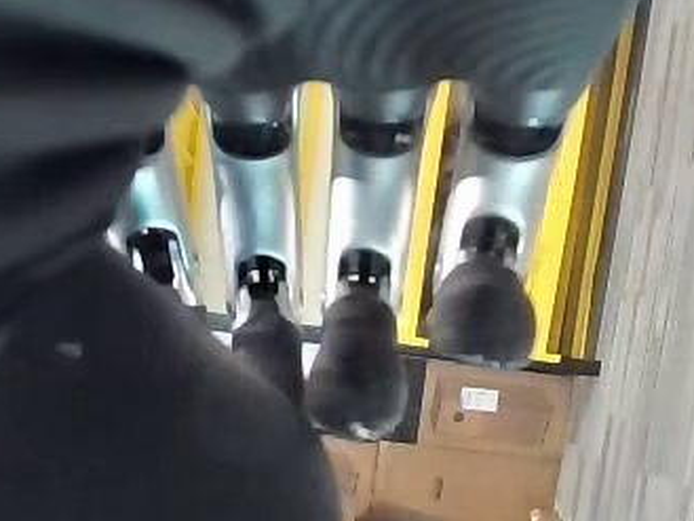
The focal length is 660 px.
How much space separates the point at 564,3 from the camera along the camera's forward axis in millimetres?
89

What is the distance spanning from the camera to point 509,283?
0.412 ft

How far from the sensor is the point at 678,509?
1.353 m

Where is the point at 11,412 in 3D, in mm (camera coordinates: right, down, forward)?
(-32, 14, 59)

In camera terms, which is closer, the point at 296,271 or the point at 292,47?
the point at 292,47

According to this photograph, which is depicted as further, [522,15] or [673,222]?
[673,222]

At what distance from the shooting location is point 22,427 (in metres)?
0.059

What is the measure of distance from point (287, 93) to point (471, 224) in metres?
0.046

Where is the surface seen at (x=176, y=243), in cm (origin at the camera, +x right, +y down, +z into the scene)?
(-3.0, -0.3, 11.7)

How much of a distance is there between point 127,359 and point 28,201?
1.9 centimetres

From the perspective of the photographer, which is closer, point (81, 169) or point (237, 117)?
point (81, 169)

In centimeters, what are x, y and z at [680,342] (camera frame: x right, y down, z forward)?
(70.3, 18.3, 149.2)

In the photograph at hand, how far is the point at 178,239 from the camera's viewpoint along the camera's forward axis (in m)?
0.117

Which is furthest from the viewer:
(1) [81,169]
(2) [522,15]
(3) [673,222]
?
(3) [673,222]

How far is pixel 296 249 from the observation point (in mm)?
124

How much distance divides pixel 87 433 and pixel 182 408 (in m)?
0.011

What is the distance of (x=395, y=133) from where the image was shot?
11.5 cm

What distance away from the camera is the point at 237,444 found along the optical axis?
7.0 centimetres

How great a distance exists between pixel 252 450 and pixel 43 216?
0.107 ft

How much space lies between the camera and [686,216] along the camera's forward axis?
1591 millimetres

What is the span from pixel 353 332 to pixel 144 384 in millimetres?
54

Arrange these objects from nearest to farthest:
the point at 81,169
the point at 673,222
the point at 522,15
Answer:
the point at 81,169 → the point at 522,15 → the point at 673,222
